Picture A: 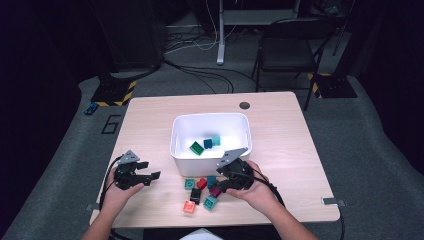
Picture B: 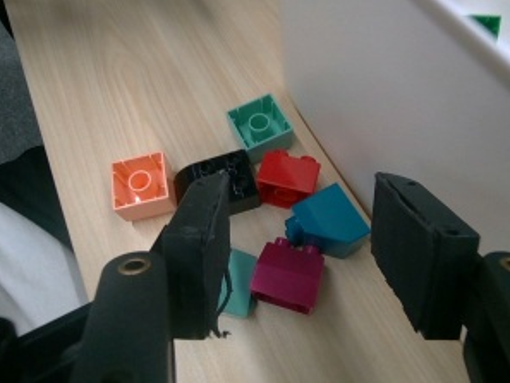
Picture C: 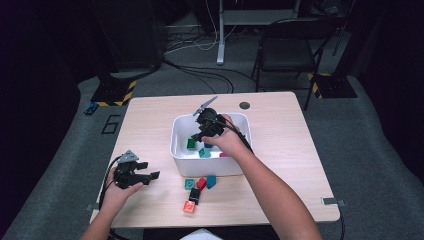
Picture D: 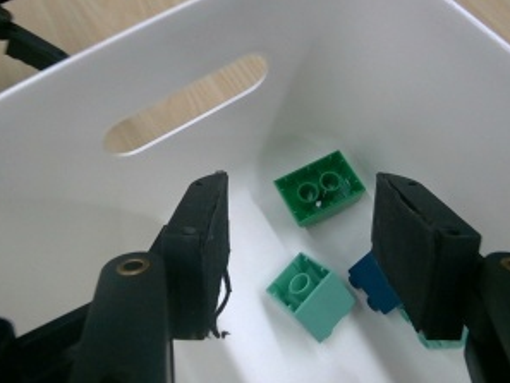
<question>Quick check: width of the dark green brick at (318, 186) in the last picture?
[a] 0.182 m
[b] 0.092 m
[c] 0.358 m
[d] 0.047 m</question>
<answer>[d]</answer>
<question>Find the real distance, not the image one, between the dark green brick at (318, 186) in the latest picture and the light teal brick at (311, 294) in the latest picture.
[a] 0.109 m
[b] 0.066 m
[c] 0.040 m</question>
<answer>[b]</answer>
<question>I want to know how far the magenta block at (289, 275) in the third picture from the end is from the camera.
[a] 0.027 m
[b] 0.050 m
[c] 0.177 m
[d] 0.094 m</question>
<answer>[c]</answer>
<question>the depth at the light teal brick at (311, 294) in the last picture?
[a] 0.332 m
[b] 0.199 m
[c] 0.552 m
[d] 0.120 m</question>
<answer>[b]</answer>
